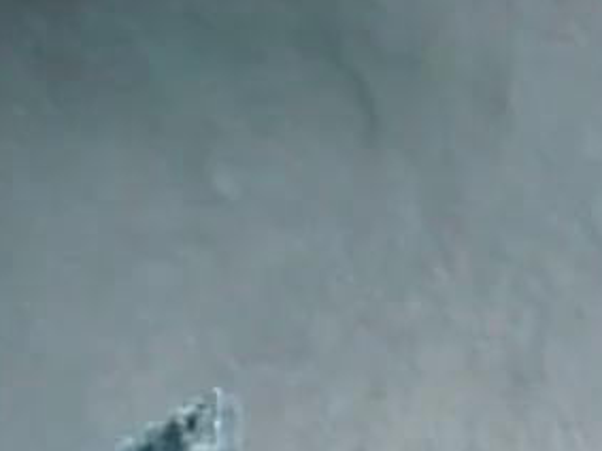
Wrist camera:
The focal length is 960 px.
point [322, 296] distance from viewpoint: 7.2 in
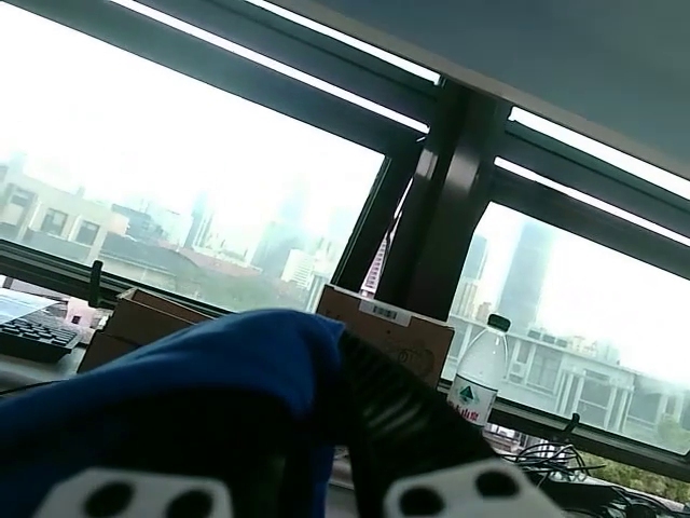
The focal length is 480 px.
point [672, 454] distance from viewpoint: 45.4 in
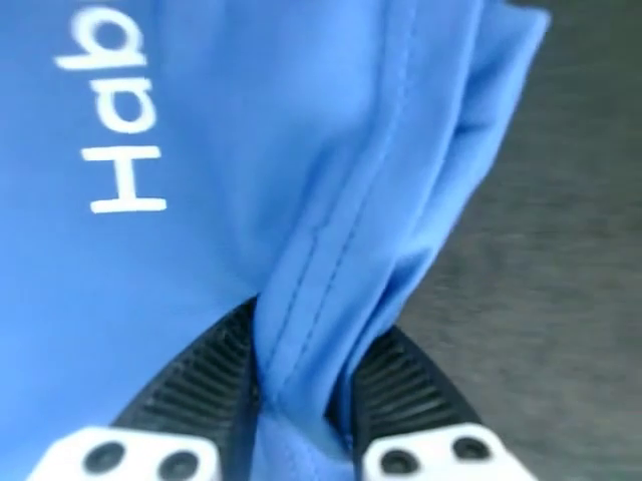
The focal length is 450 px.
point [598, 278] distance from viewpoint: 5.8 in
